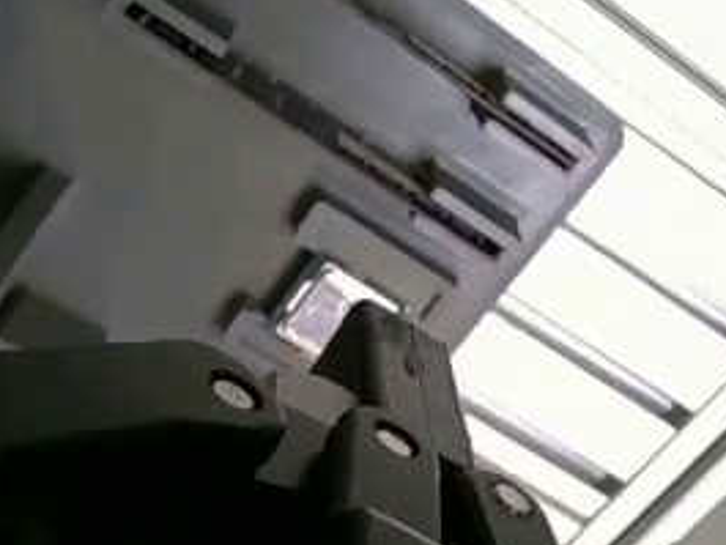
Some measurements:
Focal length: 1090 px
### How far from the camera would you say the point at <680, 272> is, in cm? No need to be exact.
~39 cm

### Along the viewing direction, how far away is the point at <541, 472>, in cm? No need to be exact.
~42 cm

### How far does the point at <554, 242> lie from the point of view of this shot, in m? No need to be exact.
~0.38 m

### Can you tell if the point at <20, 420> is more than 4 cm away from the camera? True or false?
True

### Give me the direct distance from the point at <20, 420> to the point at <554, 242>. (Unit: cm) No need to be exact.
~31 cm

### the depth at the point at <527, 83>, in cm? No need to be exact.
~35 cm

